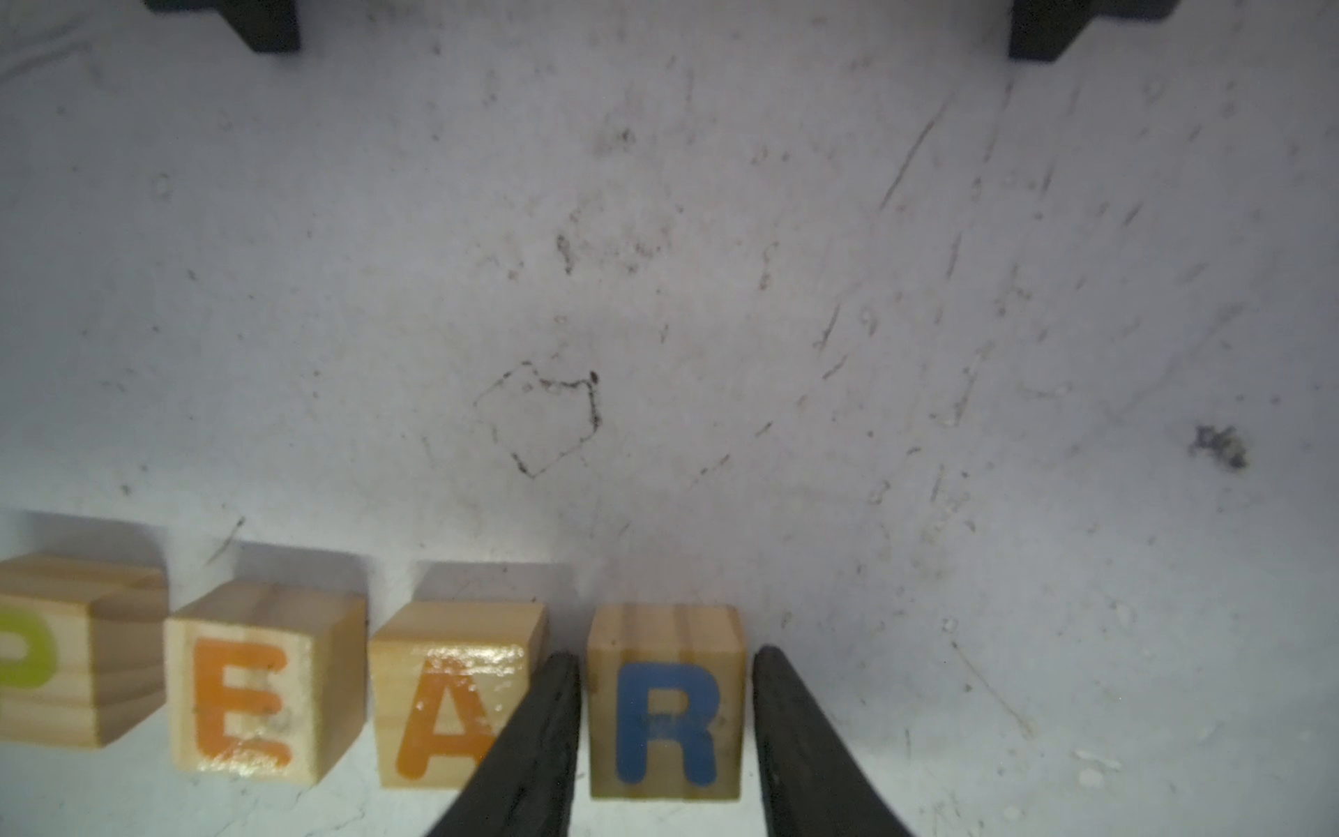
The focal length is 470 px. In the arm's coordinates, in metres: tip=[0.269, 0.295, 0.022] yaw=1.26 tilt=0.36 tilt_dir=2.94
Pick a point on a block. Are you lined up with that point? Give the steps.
Block: at (662, 652)
Going straight down, the gripper lands at: (664, 676)
Error right in the image ≈ 0.000 m
Error up in the image ≈ 0.009 m
Image right, in the arm's axes = (cos(yaw), sin(yaw)) = (cos(1.26), sin(1.26)) = (0.306, 0.952)
Image up, in the arm's axes = (-sin(yaw), cos(yaw)) = (-0.952, 0.306)
Move = error right * image right + error up * image up = 0.000 * (0.306, 0.952) + 0.009 * (-0.952, 0.306) = (-0.009, 0.003) m
Goal = tip + move = (0.269, 0.295) + (-0.009, 0.003) = (0.260, 0.298) m
Length of the move = sqrt((-0.009)^2 + 0.003^2) = 0.009 m
Lined up (within 0.02 m)? 0.009 < 0.02, so yes
